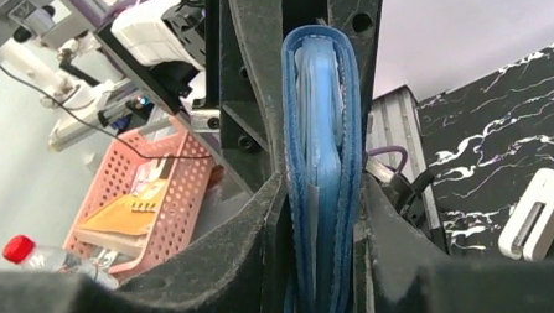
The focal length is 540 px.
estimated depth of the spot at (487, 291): 1.2 inches
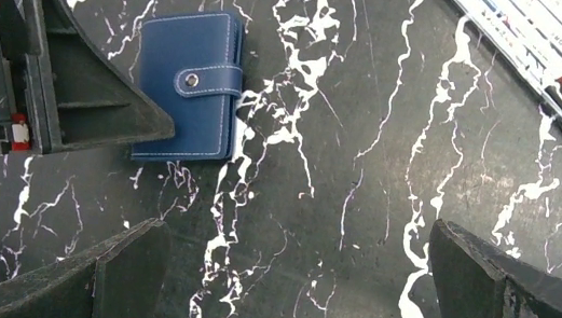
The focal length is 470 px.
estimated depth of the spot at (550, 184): 10.4 inches
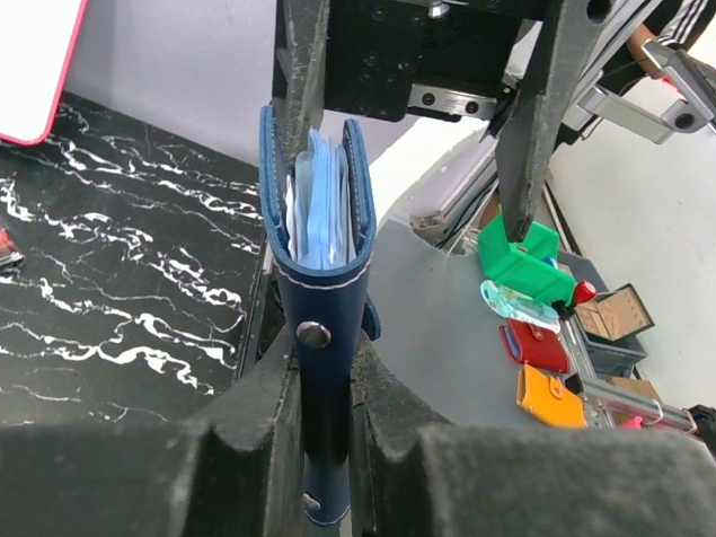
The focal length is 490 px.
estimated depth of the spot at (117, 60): 26.1 inches
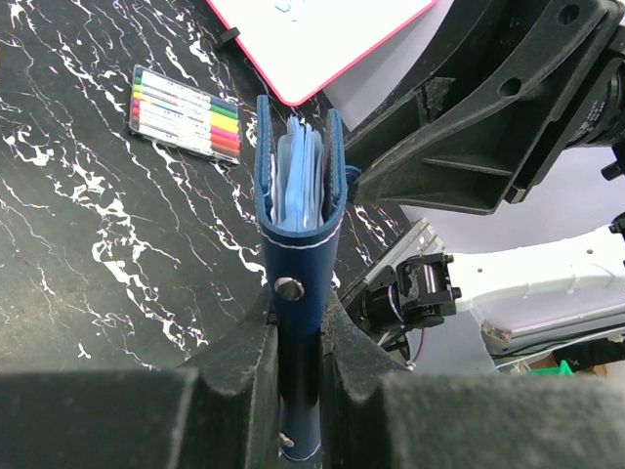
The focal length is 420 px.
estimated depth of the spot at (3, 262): 14.0 inches
